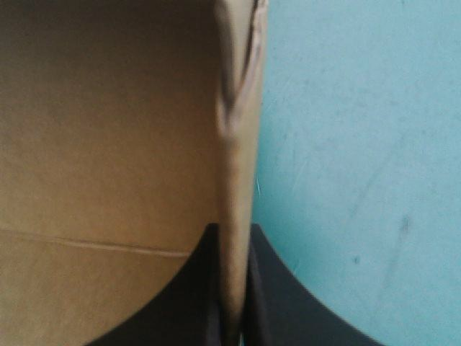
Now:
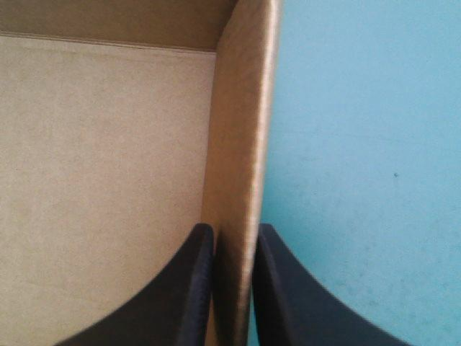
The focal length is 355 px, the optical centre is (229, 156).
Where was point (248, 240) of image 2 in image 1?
moved
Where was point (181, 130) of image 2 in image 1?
out of view
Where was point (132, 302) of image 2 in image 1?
on the gripper
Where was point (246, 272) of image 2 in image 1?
moved
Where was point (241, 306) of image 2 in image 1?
moved
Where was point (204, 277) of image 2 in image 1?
on the gripper
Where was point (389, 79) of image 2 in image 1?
out of view
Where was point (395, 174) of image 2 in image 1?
out of view
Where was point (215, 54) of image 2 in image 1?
out of view
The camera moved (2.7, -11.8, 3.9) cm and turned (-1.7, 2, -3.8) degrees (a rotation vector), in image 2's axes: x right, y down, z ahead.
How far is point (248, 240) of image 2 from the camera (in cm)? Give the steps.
Same point in image 1: it moved, so can't triangulate
Depth ~ 9.3 cm
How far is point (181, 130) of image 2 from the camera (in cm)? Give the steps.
Same point in image 1: out of view, so can't triangulate
Depth ~ 18.8 cm
